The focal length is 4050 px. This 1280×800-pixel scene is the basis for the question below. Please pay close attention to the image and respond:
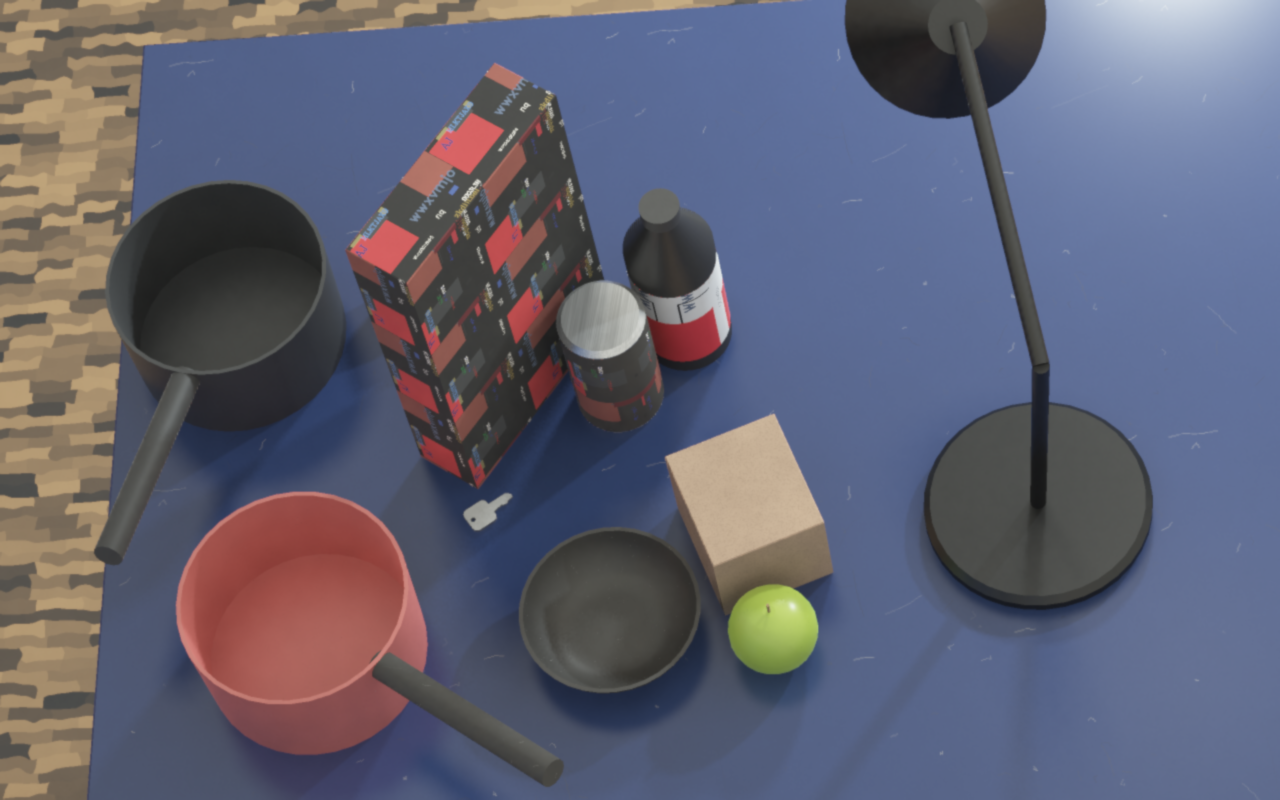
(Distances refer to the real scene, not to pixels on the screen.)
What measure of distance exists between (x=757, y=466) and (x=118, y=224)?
4.022ft

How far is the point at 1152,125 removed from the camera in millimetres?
3126

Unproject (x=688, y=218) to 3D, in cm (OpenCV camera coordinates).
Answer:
(3.5, -13.2, 295.6)

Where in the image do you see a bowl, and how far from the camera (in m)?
(609,610), 2.979 m

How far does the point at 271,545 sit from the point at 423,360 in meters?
0.22

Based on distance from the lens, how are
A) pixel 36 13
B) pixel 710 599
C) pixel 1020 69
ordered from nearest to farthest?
pixel 1020 69 < pixel 710 599 < pixel 36 13

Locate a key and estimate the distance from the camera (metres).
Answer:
[485, 512], 3.032 metres

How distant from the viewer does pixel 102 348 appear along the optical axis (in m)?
3.91

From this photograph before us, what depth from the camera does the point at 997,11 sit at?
107.22 inches

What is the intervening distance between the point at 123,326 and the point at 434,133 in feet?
0.99

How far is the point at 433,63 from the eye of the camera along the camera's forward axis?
10.621 feet

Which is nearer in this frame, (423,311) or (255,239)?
(423,311)

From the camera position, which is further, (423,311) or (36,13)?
(36,13)

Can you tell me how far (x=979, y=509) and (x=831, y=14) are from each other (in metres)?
0.47

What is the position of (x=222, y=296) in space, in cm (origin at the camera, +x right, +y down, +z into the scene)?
(-32.5, -8.1, 315.2)

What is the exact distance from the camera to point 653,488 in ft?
9.94

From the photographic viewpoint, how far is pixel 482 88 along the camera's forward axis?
284.8 cm

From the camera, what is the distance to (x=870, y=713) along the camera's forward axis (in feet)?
9.57

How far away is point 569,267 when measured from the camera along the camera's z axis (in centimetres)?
299.6
